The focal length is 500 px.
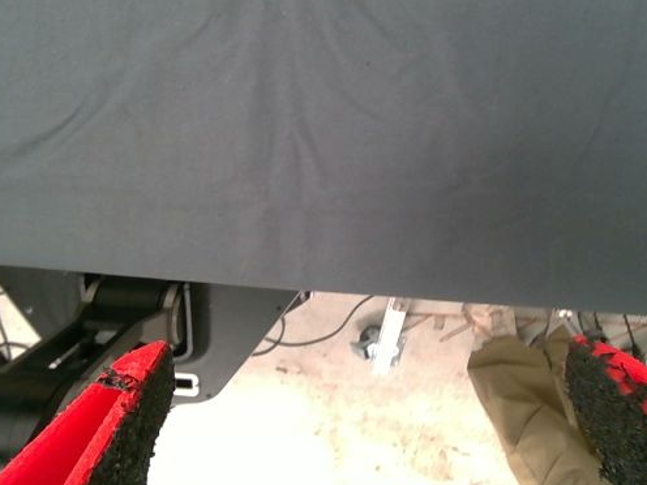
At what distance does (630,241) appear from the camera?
0.269 metres

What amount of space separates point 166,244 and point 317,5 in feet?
0.484

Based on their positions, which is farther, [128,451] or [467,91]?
[467,91]

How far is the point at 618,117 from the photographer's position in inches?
9.44

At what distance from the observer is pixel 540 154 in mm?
250

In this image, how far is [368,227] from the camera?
271mm

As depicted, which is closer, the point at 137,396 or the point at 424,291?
the point at 137,396

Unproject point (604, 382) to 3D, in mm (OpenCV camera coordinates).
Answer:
(47, 23, 83)

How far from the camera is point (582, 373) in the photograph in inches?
3.58

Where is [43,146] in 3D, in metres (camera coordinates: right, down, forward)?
(-0.144, -0.050, 0.257)

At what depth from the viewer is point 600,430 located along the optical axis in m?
0.086

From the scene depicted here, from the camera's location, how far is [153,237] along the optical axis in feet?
0.903

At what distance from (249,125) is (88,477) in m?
0.204

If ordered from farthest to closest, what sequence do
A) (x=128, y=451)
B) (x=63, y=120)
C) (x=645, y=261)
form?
1. (x=645, y=261)
2. (x=63, y=120)
3. (x=128, y=451)

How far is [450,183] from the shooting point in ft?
0.850

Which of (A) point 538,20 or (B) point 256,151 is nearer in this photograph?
(A) point 538,20

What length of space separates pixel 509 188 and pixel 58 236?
0.798 ft

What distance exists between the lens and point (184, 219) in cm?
27.3

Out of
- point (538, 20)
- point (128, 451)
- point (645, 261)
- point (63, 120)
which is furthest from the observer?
point (645, 261)

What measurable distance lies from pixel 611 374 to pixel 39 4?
0.259 meters

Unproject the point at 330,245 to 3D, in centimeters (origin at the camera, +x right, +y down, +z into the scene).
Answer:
(0.4, 0.2, 27.6)

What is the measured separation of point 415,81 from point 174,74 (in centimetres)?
11.6

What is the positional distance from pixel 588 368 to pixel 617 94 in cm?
19.8
